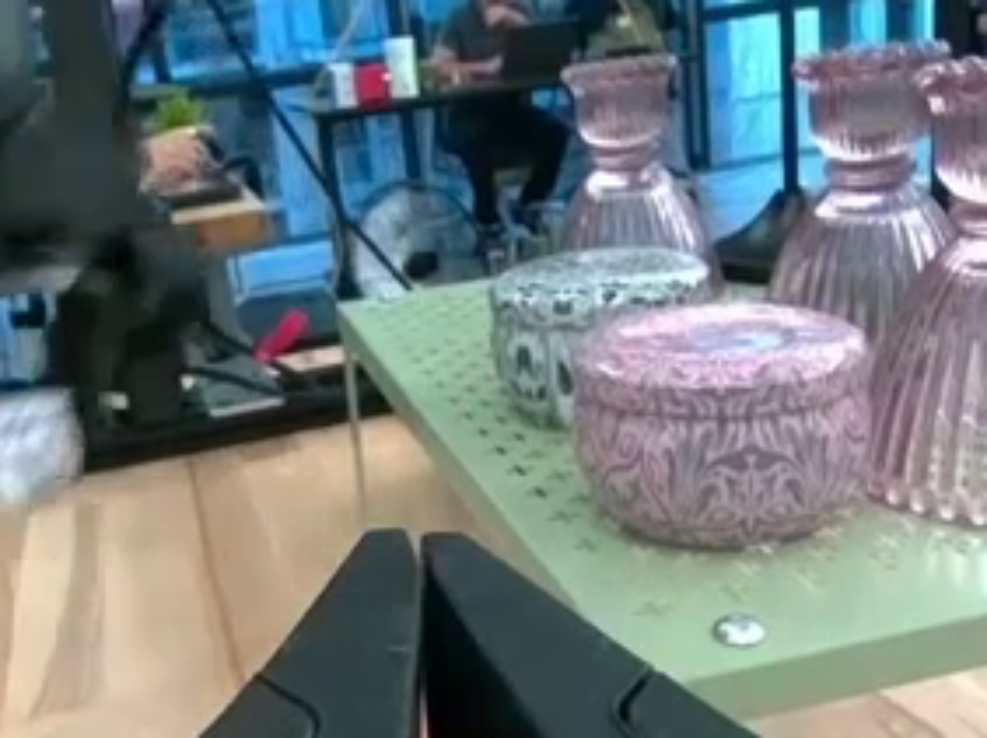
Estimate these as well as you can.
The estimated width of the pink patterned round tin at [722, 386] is 6.2 cm.
